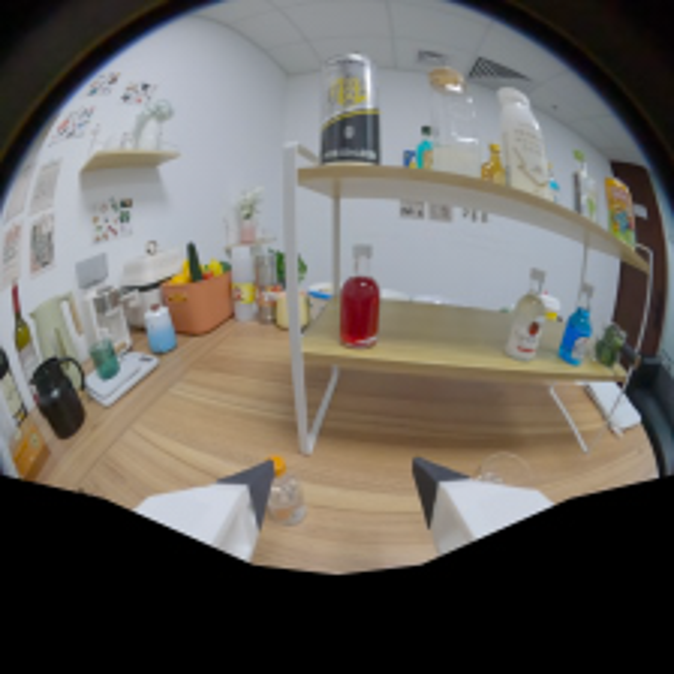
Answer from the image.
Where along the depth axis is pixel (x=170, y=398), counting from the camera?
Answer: 41.0 cm.
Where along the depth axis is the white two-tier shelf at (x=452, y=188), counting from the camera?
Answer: 17.6 cm.
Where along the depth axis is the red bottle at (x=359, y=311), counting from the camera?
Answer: 24.3 cm.
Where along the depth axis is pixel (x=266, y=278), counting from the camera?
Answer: 67.9 cm.
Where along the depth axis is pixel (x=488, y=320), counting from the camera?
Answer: 34.0 cm.
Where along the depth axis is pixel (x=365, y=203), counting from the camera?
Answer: 180.2 cm.
